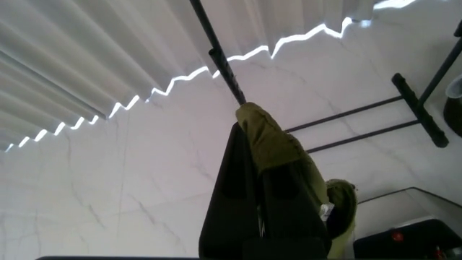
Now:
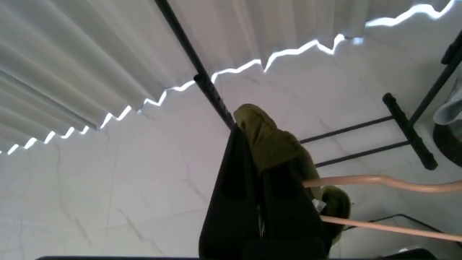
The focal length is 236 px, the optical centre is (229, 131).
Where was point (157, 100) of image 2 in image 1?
[164, 90]
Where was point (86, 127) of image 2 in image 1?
[96, 117]
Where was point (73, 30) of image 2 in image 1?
[83, 17]
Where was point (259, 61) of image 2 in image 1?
[266, 48]
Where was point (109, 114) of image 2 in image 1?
[117, 103]
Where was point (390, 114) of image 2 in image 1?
[399, 94]
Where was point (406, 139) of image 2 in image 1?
[415, 118]
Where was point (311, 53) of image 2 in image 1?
[319, 37]
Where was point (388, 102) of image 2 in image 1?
[397, 82]
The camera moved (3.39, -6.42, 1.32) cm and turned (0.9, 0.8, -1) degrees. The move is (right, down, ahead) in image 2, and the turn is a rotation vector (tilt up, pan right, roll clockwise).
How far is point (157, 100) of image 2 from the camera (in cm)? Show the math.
Same point in image 1: (164, 90)
Lens distortion: small
Corrected for the turn = (164, 90) rotated by (-0.9, -0.8, 1) degrees = (161, 92)
Disparity in y = 92 - 100 = -8 px, too small to triangulate
Estimated depth ≈ 164.6 cm
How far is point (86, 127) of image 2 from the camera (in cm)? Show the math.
Same point in image 1: (96, 117)
Lens distortion: small
Corrected for the turn = (96, 117) rotated by (-0.9, -0.8, 1) degrees = (92, 118)
Disparity in y = 118 - 127 = -9 px, too small to triangulate
Estimated depth ≈ 175.1 cm
